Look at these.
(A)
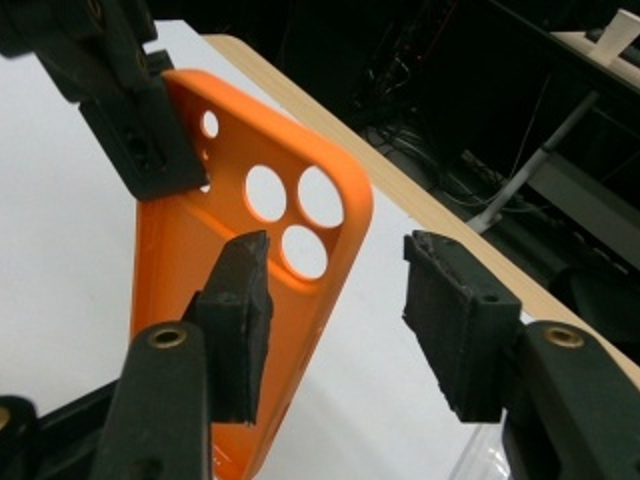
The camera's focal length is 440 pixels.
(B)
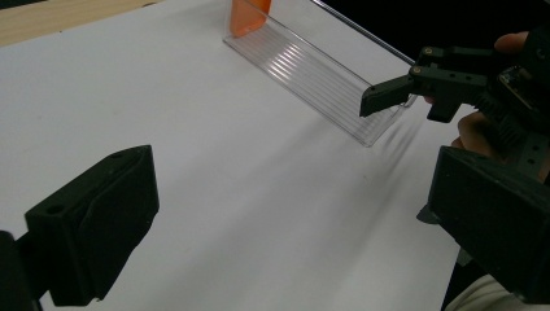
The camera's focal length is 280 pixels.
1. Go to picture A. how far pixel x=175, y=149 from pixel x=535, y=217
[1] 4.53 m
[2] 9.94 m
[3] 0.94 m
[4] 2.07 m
[4] 2.07 m
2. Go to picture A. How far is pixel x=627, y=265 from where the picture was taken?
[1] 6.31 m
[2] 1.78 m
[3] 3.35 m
[2] 1.78 m
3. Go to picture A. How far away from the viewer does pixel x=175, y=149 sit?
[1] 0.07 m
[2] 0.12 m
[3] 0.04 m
[2] 0.12 m
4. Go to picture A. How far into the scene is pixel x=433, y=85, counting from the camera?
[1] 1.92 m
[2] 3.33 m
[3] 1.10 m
[1] 1.92 m
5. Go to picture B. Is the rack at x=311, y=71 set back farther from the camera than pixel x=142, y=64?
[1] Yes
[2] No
[1] Yes
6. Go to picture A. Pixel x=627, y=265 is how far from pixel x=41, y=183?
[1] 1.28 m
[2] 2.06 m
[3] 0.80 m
[2] 2.06 m
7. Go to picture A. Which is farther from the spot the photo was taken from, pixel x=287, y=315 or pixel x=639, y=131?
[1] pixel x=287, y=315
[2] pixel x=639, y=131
[2] pixel x=639, y=131
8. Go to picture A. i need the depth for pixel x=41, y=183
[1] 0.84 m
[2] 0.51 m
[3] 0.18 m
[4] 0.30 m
[4] 0.30 m
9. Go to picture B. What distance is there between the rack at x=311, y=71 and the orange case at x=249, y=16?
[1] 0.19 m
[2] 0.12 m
[2] 0.12 m
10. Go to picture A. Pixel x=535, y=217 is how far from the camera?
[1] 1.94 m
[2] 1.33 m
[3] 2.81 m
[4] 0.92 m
[1] 1.94 m
